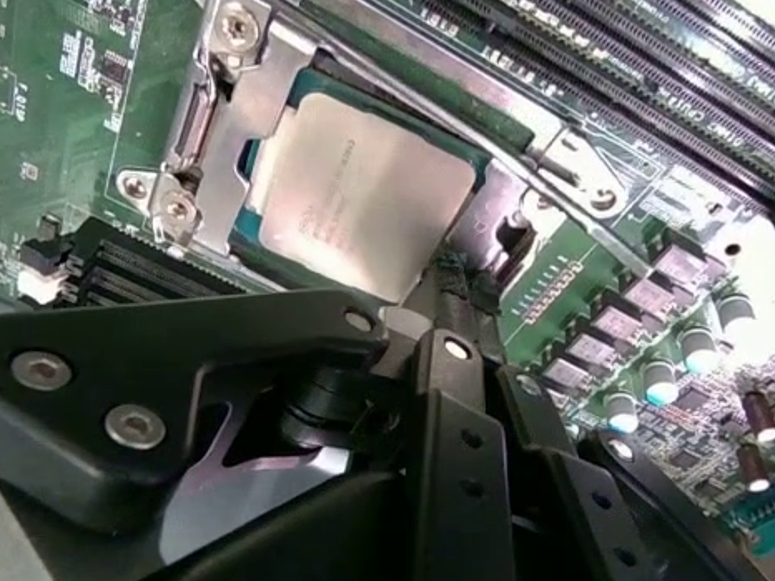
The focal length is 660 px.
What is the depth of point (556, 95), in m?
0.13
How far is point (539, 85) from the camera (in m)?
0.13
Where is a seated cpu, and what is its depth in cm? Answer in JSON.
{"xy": [358, 197], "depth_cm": 14.2}
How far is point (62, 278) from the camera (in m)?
0.17
